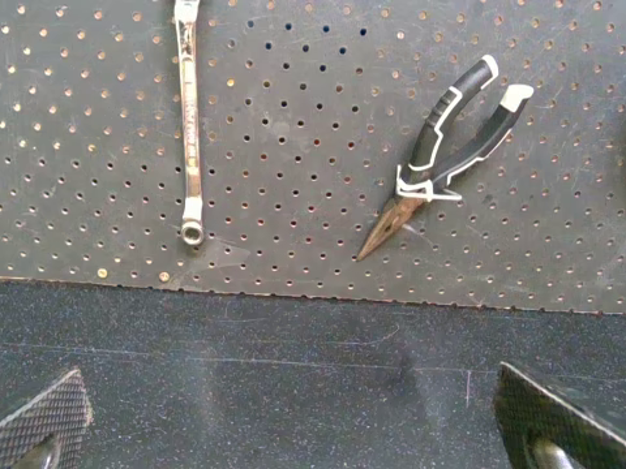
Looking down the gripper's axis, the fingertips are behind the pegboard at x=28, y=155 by 22.8 centimeters.
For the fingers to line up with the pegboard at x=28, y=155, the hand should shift 20.7 centimeters to the left.
